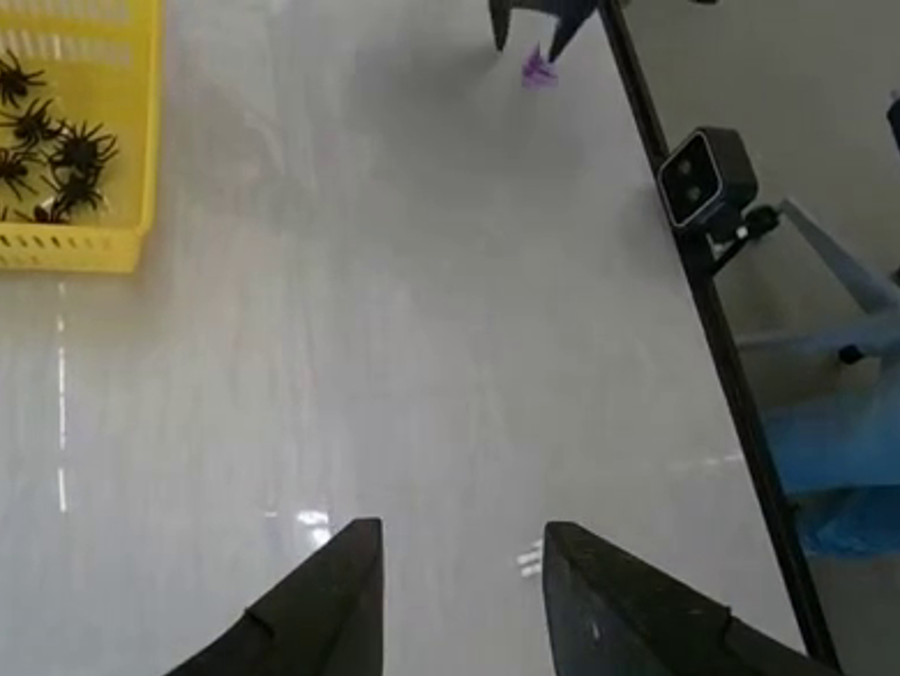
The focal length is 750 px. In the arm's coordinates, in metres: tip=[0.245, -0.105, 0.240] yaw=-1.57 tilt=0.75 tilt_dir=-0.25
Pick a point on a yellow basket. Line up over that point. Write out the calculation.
Yellow basket: pixel (77, 38)
Spot straight below the gripper: (300, 664)
Gap right in the image ~ -0.136 m
Gap up in the image ~ 0.306 m
Image right, in the arm's axes = (cos(yaw), sin(yaw)) = (cos(-1.57), sin(-1.57)) = (0.001, -1.000)
Image up, in the arm's axes = (-sin(yaw), cos(yaw)) = (1.000, 0.001)
Move = gap right * image right + gap up * image up = -0.136 * (0.001, -1.000) + 0.306 * (1.000, 0.001) = (0.306, 0.136) m
New position = tip + move = (0.245, -0.105) + (0.306, 0.136) = (0.551, 0.031) m
Distance to move = sqrt(0.306**2 + 0.136**2) = 0.335 m
Lined up before the move (within 0.02 m)? 0.335 >= 0.02, so no
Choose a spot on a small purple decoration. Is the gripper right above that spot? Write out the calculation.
Small purple decoration: pixel (538, 72)
Spot straight below the gripper: (300, 664)
Gap right in the image ~ 0.131 m
Gap up in the image ~ 0.361 m
Image right, in the arm's axes = (cos(yaw), sin(yaw)) = (cos(-1.57), sin(-1.57)) = (0.001, -1.000)
Image up, in the arm's axes = (-sin(yaw), cos(yaw)) = (1.000, 0.001)
Move = gap right * image right + gap up * image up = 0.131 * (0.001, -1.000) + 0.361 * (1.000, 0.001) = (0.361, -0.131) m
New position = tip + move = (0.245, -0.105) + (0.361, -0.131) = (0.606, -0.236) m
Distance to move = sqrt(0.361**2 + (-0.131)**2) = 0.384 m
Lined up (within 0.02 m)? 0.384 >= 0.02, so no
